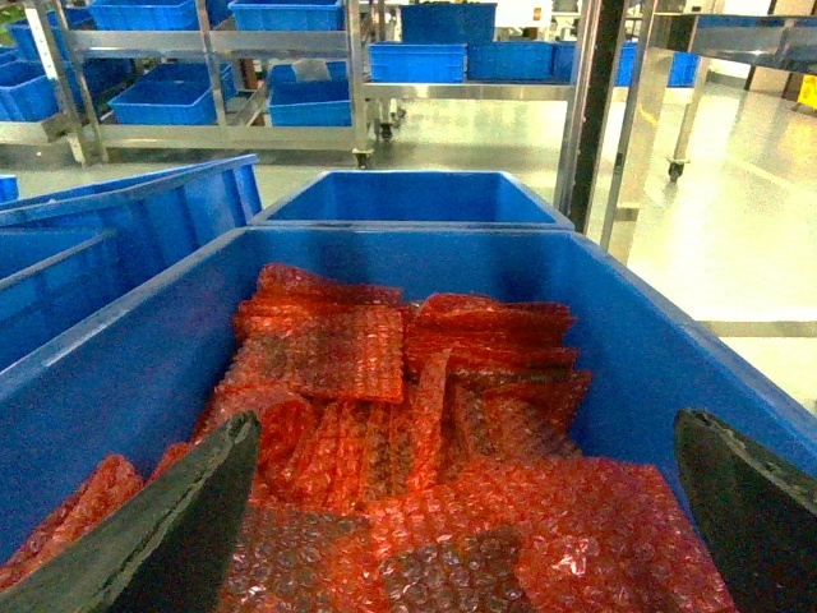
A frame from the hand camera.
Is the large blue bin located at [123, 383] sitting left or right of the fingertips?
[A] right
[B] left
[B]
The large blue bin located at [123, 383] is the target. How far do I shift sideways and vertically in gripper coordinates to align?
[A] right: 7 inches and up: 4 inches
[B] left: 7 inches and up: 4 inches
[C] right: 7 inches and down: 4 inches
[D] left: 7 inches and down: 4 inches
[D]
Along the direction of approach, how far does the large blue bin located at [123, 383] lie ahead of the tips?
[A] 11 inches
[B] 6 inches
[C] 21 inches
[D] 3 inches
[B]
